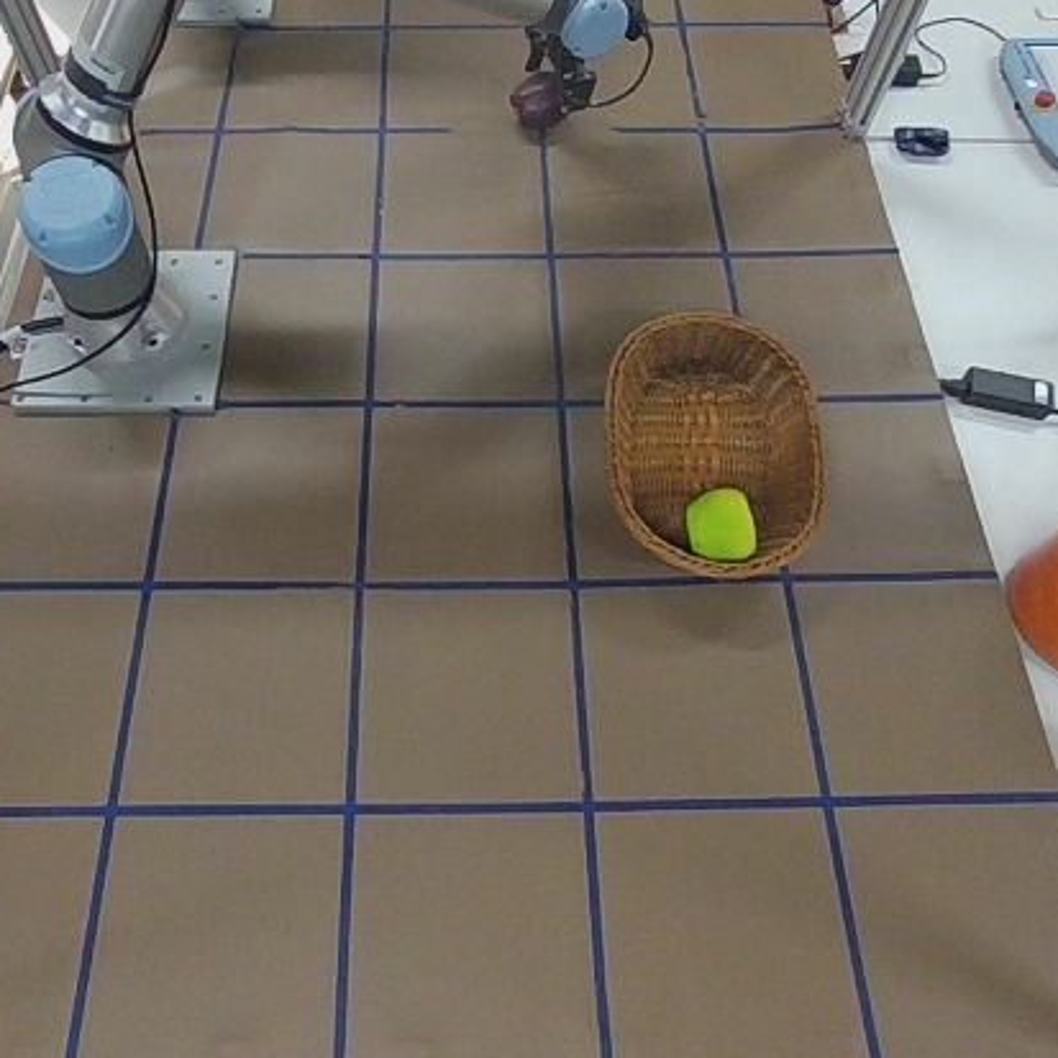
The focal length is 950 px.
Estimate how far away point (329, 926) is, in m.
0.894
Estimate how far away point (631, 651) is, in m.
1.023
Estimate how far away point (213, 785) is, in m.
0.955
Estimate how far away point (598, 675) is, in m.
1.010
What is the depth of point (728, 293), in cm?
126.3
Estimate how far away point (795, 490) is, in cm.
106.2
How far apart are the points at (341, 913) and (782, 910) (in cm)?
41.8
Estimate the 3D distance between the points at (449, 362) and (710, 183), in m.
0.486
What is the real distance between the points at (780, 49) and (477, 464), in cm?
89.6
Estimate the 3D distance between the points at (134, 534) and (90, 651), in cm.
14.2
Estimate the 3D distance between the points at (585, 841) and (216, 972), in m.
0.367
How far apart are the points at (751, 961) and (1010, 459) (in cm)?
72.6
